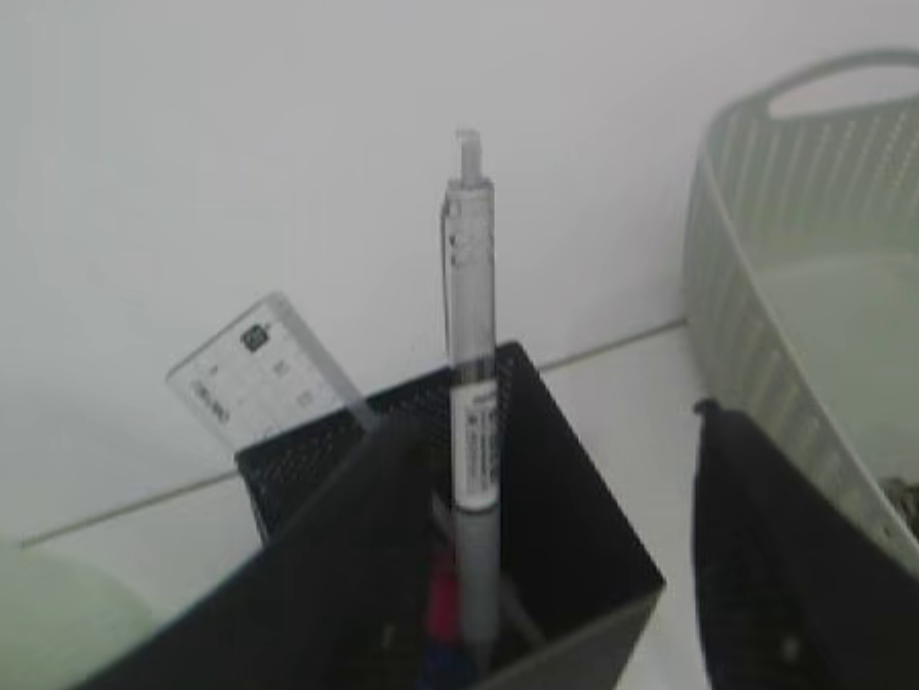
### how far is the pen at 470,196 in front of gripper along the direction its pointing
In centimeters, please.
Roughly 11.3 centimeters

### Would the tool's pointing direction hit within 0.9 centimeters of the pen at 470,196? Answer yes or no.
No

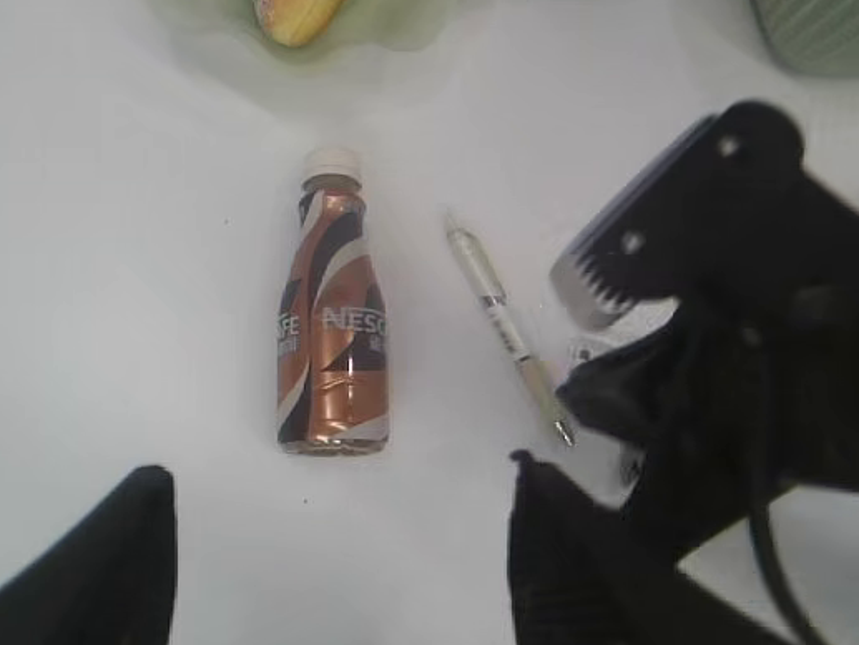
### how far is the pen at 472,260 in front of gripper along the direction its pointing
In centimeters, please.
Roughly 34.8 centimeters

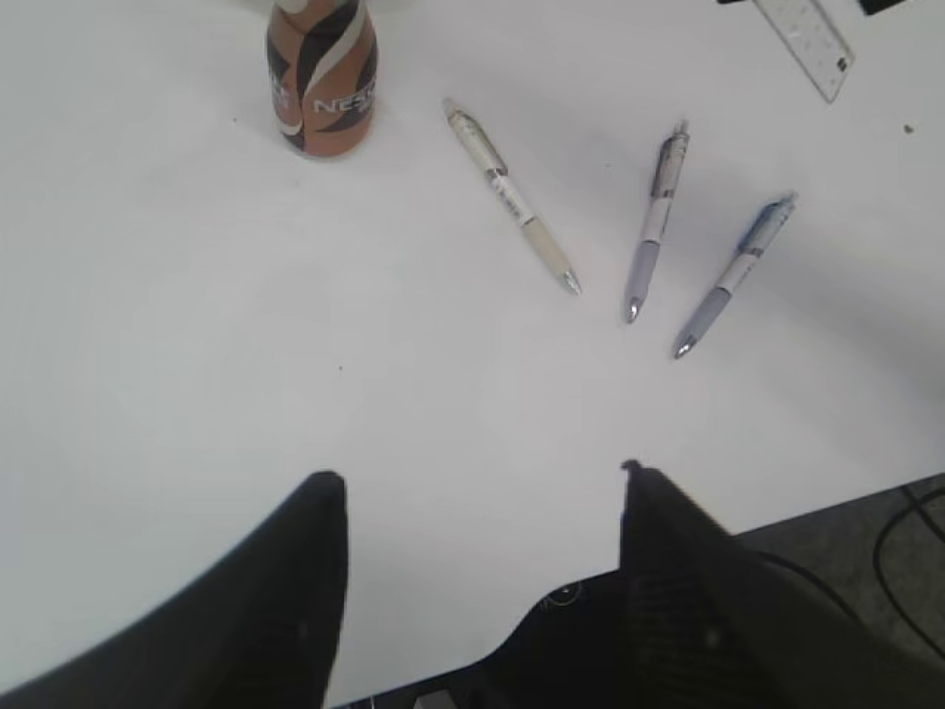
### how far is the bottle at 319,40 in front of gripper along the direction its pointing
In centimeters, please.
Roughly 26.6 centimeters

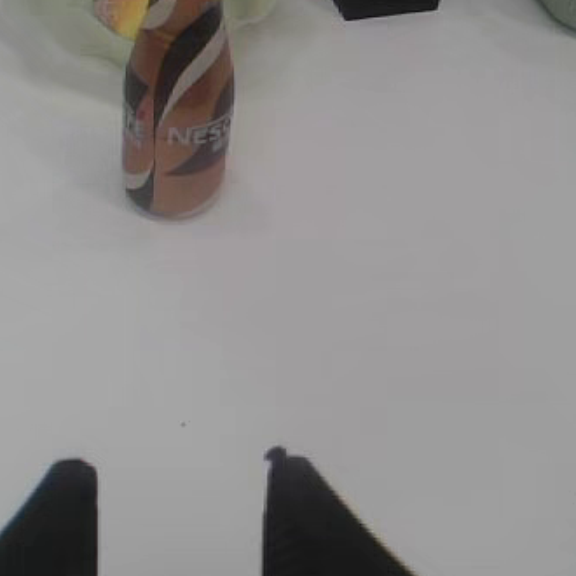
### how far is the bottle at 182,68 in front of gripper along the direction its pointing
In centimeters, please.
Roughly 31.5 centimeters

